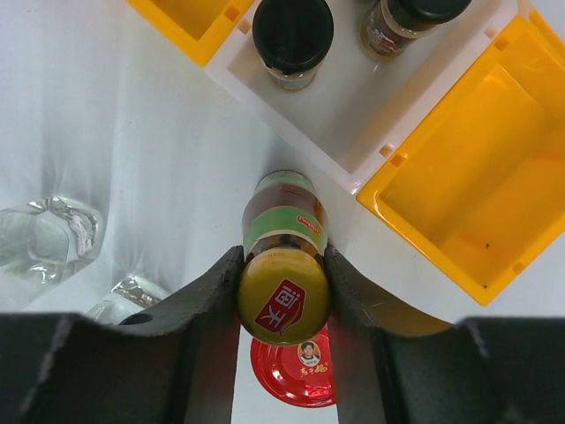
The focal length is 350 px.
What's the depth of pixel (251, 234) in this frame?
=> 157 mm
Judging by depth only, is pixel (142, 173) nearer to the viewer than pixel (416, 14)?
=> no
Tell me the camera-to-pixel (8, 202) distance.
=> 300 mm
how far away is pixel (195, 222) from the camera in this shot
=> 303 mm
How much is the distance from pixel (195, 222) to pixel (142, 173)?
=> 61 mm
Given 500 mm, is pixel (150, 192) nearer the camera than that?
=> yes
